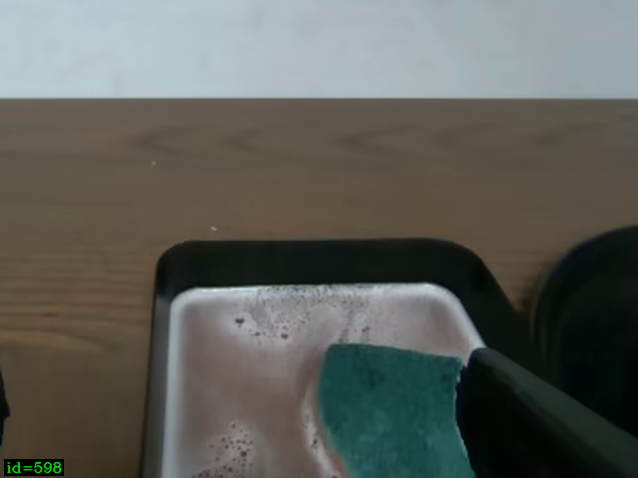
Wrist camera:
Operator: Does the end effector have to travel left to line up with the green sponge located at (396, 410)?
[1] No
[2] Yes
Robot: [1]
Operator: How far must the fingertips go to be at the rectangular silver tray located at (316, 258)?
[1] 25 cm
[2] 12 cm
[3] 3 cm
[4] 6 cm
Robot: [1]
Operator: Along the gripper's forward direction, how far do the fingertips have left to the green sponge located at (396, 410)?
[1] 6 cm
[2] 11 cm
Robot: [2]
